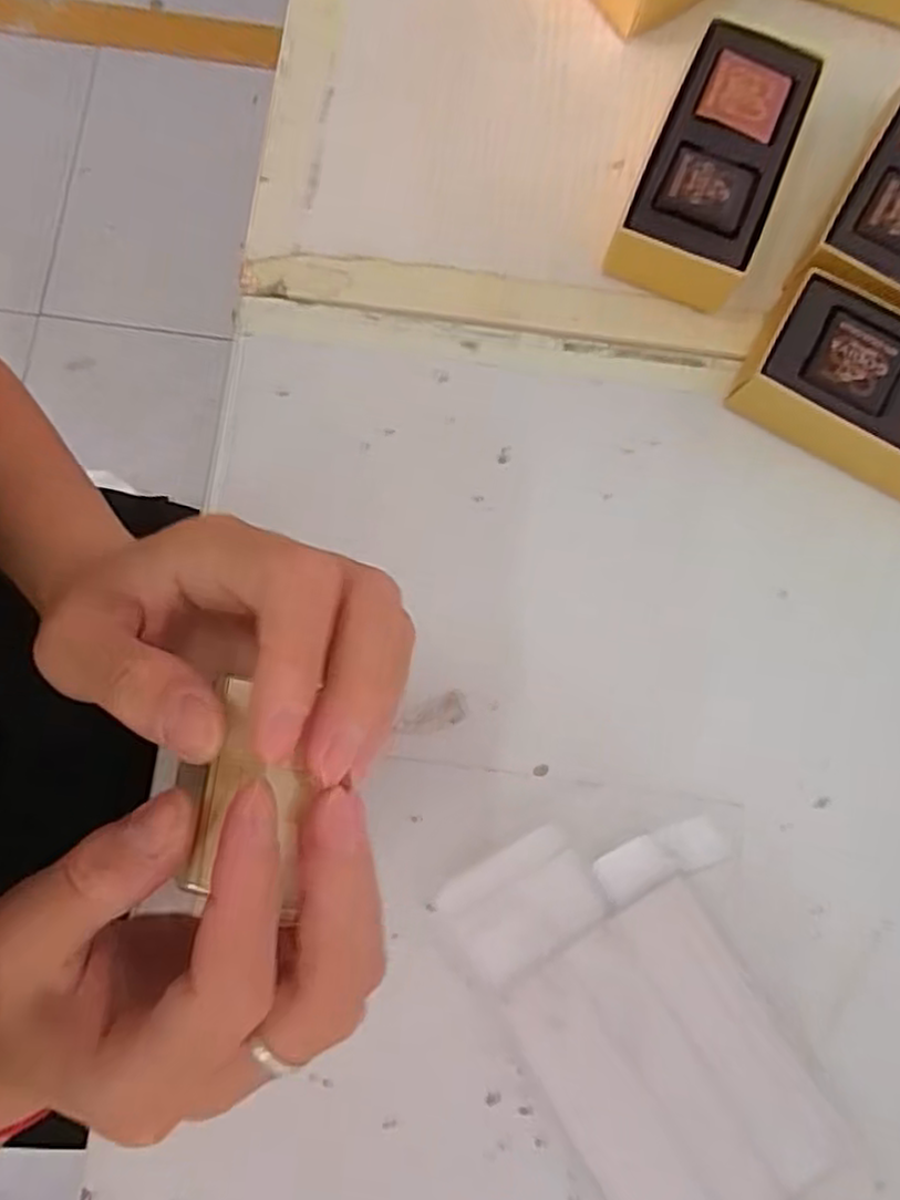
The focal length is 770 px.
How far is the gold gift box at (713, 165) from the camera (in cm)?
33.3
